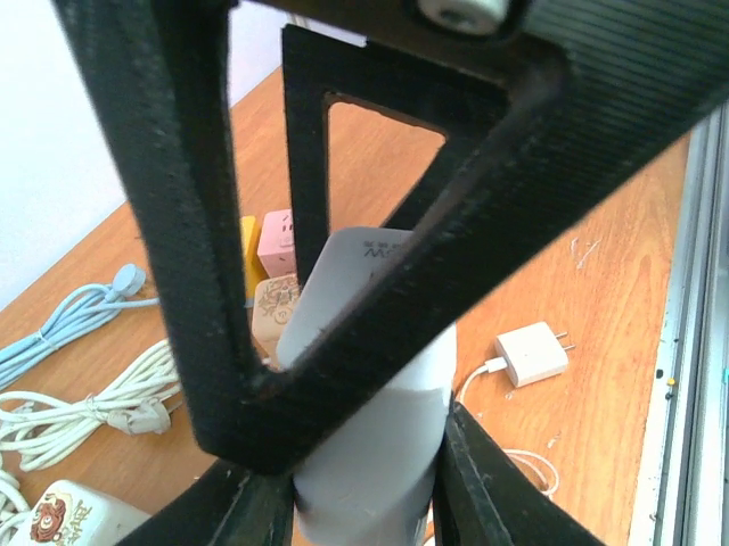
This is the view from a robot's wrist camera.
Judging by depth only, is the point at (304, 54) nearer to the viewer than the point at (158, 216)? Return a boolean.
false

Could you check which is nearer to the camera, the point at (696, 294) or the point at (459, 501)?
the point at (459, 501)

Which is farther away in this picture, the point at (395, 58) or the point at (447, 39)?
the point at (395, 58)

